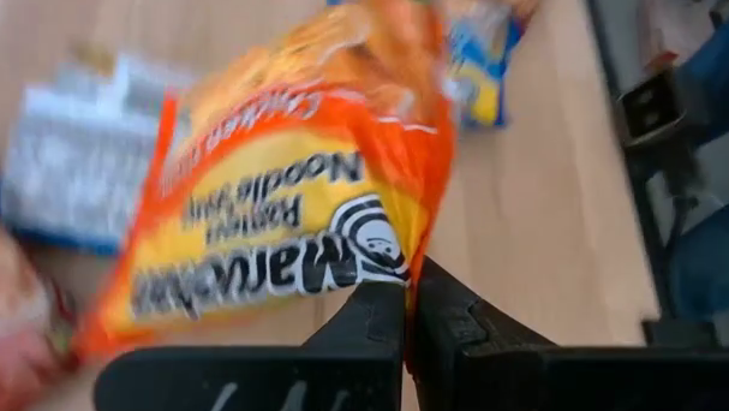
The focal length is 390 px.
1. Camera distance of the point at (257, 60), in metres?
Approximately 0.125 metres
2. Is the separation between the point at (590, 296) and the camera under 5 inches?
No
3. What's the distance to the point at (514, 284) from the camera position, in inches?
Approximately 9.3 inches
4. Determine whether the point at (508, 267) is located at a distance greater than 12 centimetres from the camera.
Yes
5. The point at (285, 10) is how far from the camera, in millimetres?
Approximately 269 millimetres
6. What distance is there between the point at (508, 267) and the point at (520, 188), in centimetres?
Approximately 5.7 centimetres
